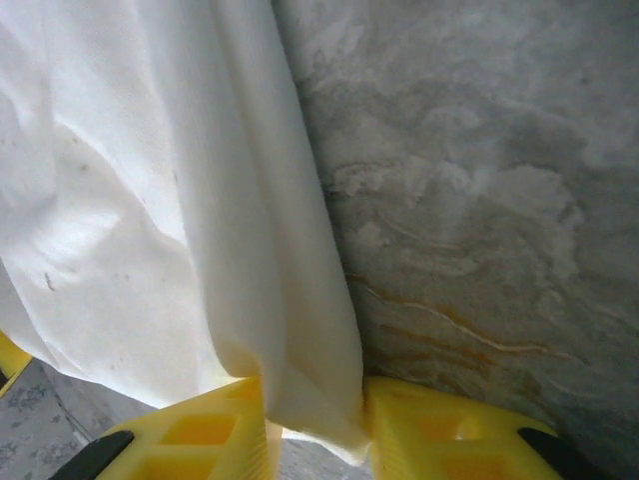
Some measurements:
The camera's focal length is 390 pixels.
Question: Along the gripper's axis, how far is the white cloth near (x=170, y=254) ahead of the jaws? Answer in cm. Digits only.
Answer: 3.7

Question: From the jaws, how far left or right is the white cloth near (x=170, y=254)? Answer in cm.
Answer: left 4.7

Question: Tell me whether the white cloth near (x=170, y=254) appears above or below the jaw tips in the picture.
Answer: above

